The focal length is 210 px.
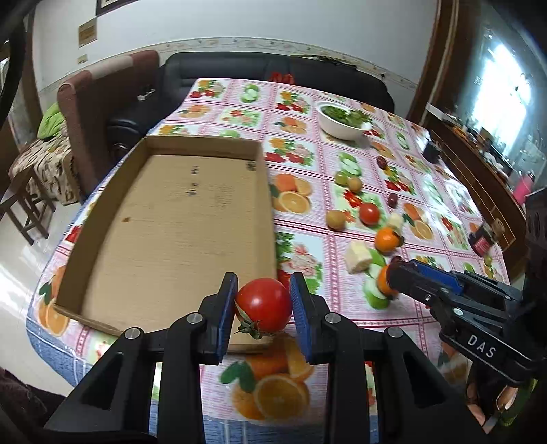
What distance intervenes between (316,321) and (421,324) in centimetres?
22.2

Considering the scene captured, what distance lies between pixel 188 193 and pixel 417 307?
34.1 centimetres

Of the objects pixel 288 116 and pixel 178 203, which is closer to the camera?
pixel 178 203

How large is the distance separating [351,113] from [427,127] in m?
1.301

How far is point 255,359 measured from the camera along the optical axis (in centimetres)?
15.6

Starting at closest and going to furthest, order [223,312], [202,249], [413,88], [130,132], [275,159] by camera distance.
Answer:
[223,312] < [202,249] < [275,159] < [130,132] < [413,88]

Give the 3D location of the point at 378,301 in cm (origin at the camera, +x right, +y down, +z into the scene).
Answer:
(13.4, 9.0, 20.7)

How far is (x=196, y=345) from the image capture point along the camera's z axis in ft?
0.220

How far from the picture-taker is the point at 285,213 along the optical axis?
280 millimetres

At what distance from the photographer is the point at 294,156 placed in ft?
1.231

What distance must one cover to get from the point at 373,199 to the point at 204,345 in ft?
1.143

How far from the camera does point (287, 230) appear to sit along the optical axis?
26.1 centimetres

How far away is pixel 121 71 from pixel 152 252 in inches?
58.45

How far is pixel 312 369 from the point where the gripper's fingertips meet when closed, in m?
0.108

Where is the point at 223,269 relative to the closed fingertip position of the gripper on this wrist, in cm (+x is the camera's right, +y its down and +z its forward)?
(-4.1, 1.2, 7.8)

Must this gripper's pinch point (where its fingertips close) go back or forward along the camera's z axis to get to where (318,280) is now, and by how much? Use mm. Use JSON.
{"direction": "forward", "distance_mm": 90}

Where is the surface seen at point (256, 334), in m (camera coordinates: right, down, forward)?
(-0.004, 0.058, 0.100)

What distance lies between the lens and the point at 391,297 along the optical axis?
21.0cm

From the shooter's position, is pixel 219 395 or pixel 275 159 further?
pixel 275 159

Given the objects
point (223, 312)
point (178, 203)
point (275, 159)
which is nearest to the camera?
point (223, 312)

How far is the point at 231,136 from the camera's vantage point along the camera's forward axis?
0.396 meters

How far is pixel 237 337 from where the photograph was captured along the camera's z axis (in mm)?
167

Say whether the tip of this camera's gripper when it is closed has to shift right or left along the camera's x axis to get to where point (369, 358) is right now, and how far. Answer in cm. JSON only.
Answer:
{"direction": "right", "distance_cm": 4.2}

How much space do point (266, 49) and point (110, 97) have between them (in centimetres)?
120.9

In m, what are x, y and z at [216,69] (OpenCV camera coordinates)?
(-0.336, -1.126, 1.203)

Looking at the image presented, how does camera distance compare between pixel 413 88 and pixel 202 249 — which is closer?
pixel 202 249

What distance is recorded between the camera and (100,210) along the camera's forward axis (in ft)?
0.665
